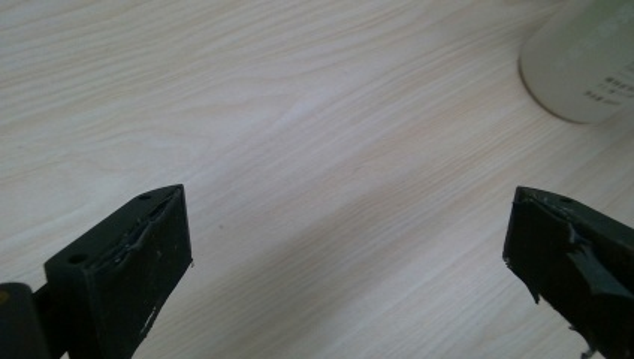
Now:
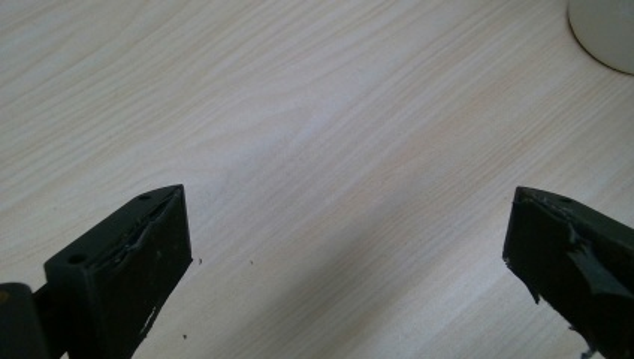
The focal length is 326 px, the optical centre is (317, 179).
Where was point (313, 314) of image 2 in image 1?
[274, 282]
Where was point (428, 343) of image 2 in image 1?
[377, 319]
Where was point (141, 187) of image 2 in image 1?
[119, 140]
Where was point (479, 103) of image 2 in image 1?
[443, 119]
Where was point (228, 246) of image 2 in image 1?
[200, 208]
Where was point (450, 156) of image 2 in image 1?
[414, 158]
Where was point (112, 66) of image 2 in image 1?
[107, 22]
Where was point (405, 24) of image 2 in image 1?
[389, 42]
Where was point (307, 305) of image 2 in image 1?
[269, 273]
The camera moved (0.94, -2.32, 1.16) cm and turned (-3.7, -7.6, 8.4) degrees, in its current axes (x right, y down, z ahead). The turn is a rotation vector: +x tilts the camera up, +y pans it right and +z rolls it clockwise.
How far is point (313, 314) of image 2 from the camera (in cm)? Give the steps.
In image 1: (274, 282)
Lens distortion: small
With the camera's turn undone = (274, 282) rotated by (3.7, 7.6, -8.4) degrees = (331, 261)
Parallax in y = 261 − 314 = -53 px
Pixels from centre = 261 − 179 = 82 px
Depth = (focal length × move down − pixels from centre × move ahead) ÷ parallax = (326 × (-2.32) − 82 × 1.16) ÷ (-53) = (-756.32 − 95.12) ÷ (-53) = -851.44 ÷ (-53) = 16.1 cm
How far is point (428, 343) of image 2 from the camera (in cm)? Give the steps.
In image 1: (377, 319)
Lens distortion: small
With the camera's turn undone = (377, 319) rotated by (3.7, 7.6, -8.4) degrees = (440, 286)
Parallax in y = 286 − 343 = -57 px
Pixels from centre = 286 − 179 = 107 px
Depth = (focal length × move down − pixels from centre × move ahead) ÷ parallax = (326 × (-2.32) − 107 × 1.16) ÷ (-57) = (-756.32 − 124.12) ÷ (-57) = -880.44 ÷ (-57) = 15.4 cm
